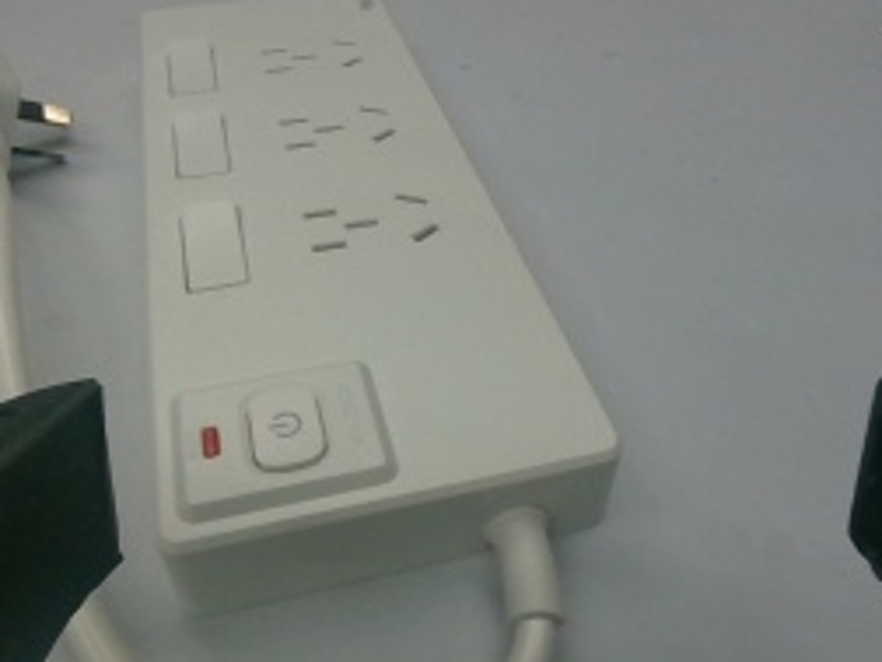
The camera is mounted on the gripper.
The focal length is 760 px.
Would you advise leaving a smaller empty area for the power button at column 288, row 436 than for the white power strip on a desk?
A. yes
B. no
A. yes
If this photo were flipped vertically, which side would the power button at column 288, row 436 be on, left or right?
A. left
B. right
A. left
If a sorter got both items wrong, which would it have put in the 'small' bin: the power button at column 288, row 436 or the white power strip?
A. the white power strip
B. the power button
A. the white power strip
